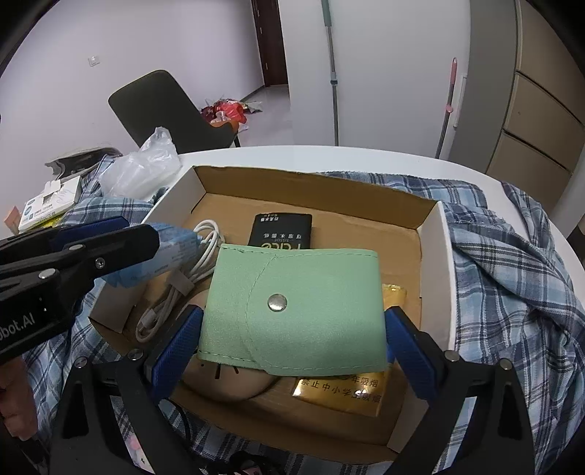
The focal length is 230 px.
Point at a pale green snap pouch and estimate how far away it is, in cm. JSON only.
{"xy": [311, 285], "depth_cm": 11.3}
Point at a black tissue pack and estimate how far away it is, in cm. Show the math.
Pixel: (281, 230)
Opposite edges: (251, 228), (311, 232)
Size in pixels = √((311 - 251)² + (232 - 228)²) = 60 px
True size ≈ 4.7 cm
Depth = focal length · true size / size in pixels = 230 · 4.7 / 60 = 18.0 cm
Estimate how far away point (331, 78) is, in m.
0.878
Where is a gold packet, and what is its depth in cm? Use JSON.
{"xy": [339, 394], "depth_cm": 9.9}
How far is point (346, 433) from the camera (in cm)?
9.7
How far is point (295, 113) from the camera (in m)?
1.122
